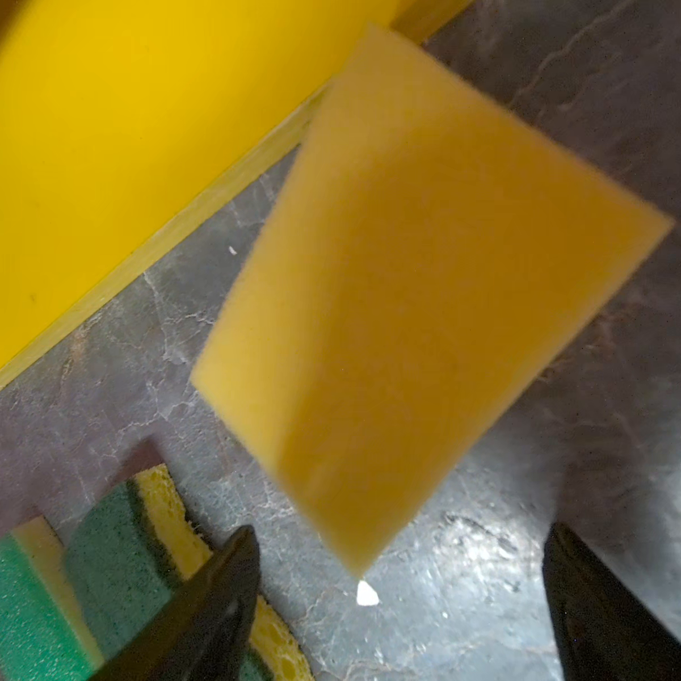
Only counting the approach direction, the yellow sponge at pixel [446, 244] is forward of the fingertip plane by 1.3 cm.
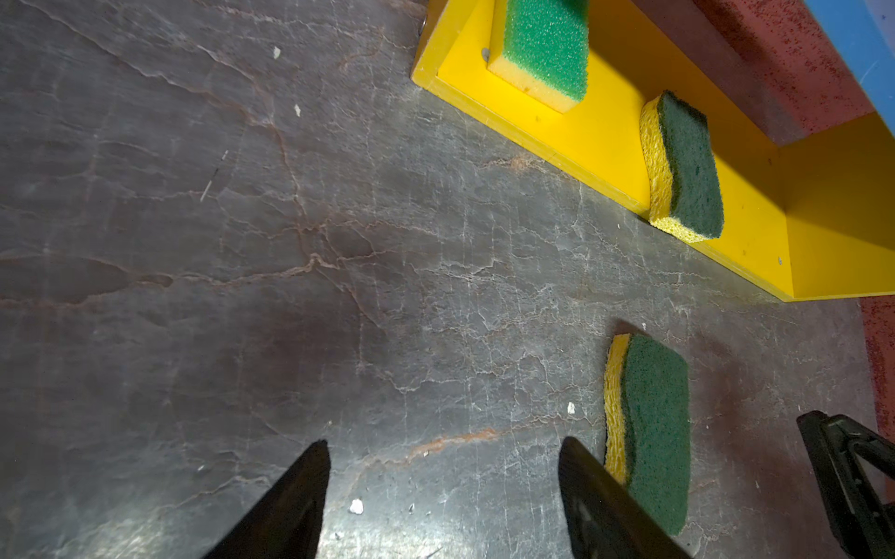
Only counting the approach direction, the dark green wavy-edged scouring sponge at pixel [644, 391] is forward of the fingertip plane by 9.5 cm.
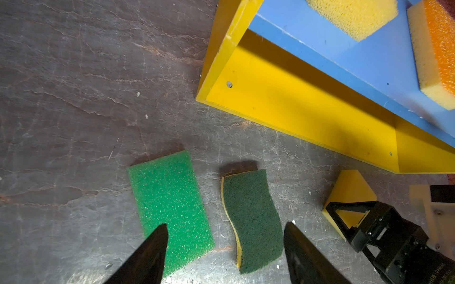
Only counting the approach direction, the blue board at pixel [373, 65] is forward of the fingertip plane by 10.3 cm.
